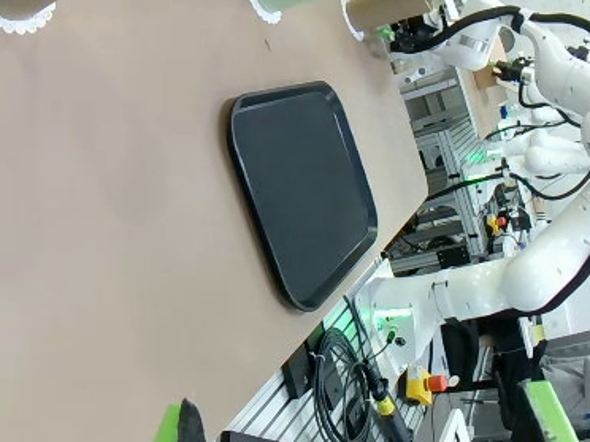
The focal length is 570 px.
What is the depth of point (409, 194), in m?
1.163
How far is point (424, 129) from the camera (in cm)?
285.8
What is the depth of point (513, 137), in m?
2.886
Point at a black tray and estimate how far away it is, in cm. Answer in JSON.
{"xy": [289, 135], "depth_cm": 73.3}
